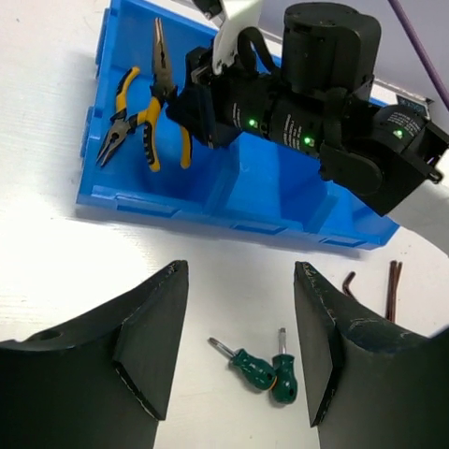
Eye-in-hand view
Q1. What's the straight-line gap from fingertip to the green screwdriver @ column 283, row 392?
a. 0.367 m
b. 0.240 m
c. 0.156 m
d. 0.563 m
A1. a

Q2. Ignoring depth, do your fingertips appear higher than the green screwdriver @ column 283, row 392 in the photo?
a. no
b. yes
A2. b

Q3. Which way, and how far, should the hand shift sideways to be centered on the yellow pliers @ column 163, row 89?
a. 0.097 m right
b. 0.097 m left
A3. b

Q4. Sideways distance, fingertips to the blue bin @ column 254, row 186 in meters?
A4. 0.006 m right

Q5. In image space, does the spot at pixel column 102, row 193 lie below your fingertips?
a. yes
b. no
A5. b

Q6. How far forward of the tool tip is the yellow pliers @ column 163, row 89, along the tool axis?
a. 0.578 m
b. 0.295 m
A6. b

